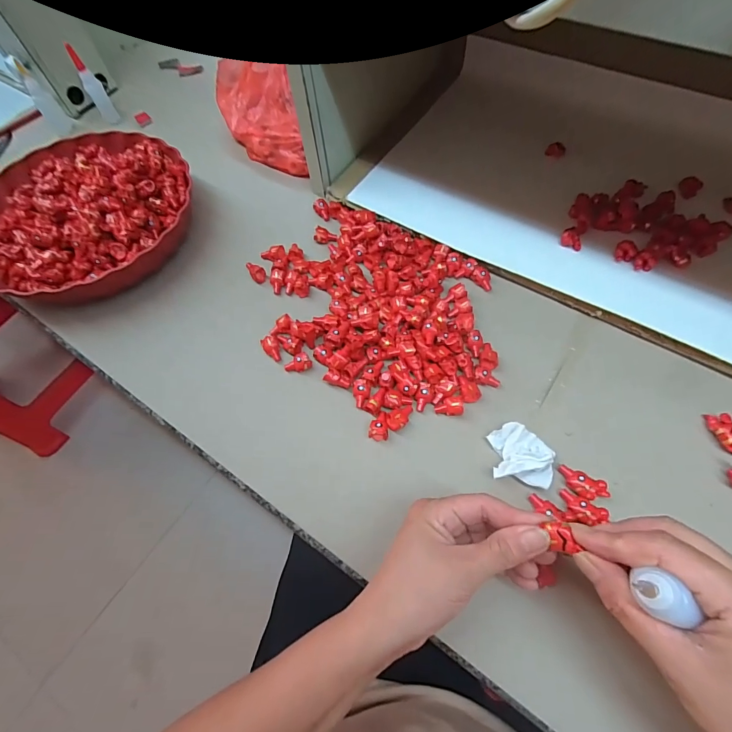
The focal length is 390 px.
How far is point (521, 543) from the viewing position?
0.24 meters

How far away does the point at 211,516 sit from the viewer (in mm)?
947

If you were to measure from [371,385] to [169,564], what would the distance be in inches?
30.71

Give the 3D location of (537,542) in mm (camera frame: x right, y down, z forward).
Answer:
(102, 105, 235)

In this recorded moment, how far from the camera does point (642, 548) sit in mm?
203

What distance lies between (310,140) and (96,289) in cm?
27.2

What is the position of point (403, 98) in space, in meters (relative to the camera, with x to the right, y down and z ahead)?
(0.049, -0.350, 0.516)

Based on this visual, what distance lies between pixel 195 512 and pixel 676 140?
1.08 meters

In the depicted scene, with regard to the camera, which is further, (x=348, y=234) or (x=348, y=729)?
(x=348, y=234)

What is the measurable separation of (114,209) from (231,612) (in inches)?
36.52

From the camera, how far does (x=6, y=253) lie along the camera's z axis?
43.5 cm

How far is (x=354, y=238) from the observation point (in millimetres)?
440

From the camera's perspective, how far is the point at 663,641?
7.67 inches

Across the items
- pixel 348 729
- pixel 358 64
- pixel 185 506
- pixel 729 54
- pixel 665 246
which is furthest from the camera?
pixel 185 506

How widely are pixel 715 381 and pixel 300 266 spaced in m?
0.41

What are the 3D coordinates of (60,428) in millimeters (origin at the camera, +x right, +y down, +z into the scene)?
(-885, 182, 1142)

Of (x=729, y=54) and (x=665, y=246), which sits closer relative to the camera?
(x=729, y=54)

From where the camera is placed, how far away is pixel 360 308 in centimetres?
39.6

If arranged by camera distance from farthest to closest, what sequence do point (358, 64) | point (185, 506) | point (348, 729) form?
point (185, 506), point (358, 64), point (348, 729)

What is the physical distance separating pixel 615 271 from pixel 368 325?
25.5 centimetres

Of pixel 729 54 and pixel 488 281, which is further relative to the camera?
pixel 488 281

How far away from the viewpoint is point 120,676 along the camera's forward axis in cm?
77.3

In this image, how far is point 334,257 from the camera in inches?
16.97
